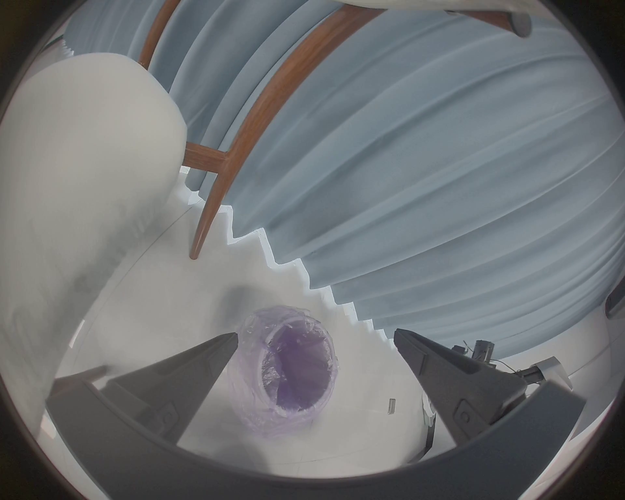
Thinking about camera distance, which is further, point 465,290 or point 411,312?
point 411,312

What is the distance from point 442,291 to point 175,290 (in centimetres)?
96.4

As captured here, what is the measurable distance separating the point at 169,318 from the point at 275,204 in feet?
1.45

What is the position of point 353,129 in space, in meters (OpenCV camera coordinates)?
(0.079, -0.232, 0.277)

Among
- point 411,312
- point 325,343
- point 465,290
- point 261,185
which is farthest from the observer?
point 411,312

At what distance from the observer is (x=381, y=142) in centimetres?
35.4

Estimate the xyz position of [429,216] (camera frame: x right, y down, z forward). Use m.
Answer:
(0.334, -0.097, 0.418)

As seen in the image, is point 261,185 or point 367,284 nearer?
point 261,185

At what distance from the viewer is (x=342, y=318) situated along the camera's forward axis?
84.9 centimetres

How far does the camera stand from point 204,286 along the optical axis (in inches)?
17.73

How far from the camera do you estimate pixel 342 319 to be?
84.5cm

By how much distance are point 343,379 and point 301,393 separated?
49.3 centimetres

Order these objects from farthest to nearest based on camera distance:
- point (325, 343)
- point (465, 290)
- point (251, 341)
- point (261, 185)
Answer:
point (465, 290) > point (261, 185) > point (325, 343) > point (251, 341)

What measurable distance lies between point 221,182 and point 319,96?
0.31m

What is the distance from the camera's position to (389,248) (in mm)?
501

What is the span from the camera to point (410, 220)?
455 millimetres

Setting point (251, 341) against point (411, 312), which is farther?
point (411, 312)

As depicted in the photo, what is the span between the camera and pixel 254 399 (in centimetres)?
23.9

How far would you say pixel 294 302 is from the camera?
2.207ft

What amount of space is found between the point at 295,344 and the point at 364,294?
1.255ft

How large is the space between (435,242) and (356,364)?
2.459 ft

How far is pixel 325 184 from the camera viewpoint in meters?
0.47

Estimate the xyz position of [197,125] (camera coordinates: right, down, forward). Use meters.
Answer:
(-0.314, -0.342, 0.337)
